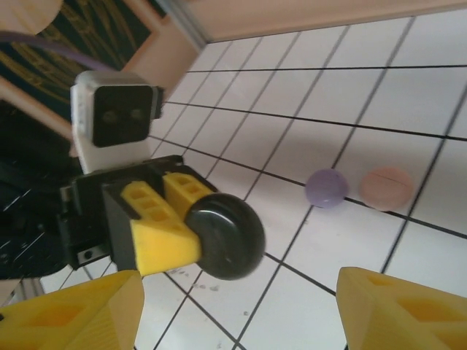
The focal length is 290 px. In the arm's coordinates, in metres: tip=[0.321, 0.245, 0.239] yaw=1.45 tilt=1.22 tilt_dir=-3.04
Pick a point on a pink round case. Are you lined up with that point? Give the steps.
Pink round case: pixel (387, 189)
Going straight down, the gripper lands: below the image
Error right in the image ≈ 0.056 m
Error up in the image ≈ 0.145 m
Image right, in the arm's axes = (cos(yaw), sin(yaw)) = (cos(1.45), sin(1.45)) = (0.121, 0.993)
Image up, in the arm's axes = (-sin(yaw), cos(yaw)) = (-0.993, 0.121)
Move = error right × image right + error up × image up = 0.056 × (0.121, 0.993) + 0.145 × (-0.993, 0.121) = (-0.137, 0.073) m
New position = tip + move = (0.321, 0.245) + (-0.137, 0.073) = (0.184, 0.318) m
Distance to move = √((-0.137)² + 0.073²) = 0.155 m
Lined up (within 0.02 m)? 0.155 ≥ 0.02, so no
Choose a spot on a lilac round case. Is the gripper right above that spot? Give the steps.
Lilac round case: pixel (326, 187)
Going straight down, the gripper lands: below the image
Error right in the image ≈ -0.002 m
Error up in the image ≈ 0.170 m
Image right, in the arm's axes = (cos(yaw), sin(yaw)) = (cos(1.45), sin(1.45)) = (0.121, 0.993)
Image up, in the arm's axes = (-sin(yaw), cos(yaw)) = (-0.993, 0.121)
Move = error right × image right + error up × image up = -0.002 × (0.121, 0.993) + 0.170 × (-0.993, 0.121) = (-0.169, 0.019) m
New position = tip + move = (0.321, 0.245) + (-0.169, 0.019) = (0.152, 0.264) m
Distance to move = √((-0.169)² + 0.019²) = 0.170 m
Lined up (within 0.02 m)? 0.170 ≥ 0.02, so no
